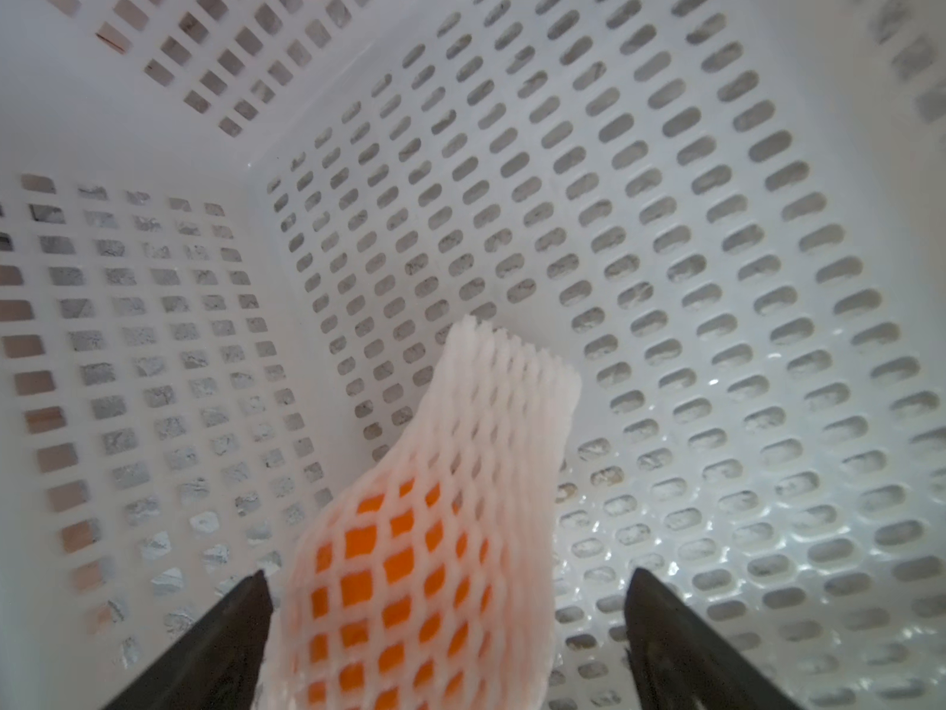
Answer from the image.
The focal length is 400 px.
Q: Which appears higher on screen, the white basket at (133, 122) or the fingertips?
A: The white basket at (133, 122) is higher in the photo.
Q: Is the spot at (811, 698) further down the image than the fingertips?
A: Yes.
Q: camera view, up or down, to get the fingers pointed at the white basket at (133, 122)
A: Go up.
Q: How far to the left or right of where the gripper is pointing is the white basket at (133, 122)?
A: Best guess: 4 inches left.
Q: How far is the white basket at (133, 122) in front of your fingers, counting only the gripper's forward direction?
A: Something like 4 inches.
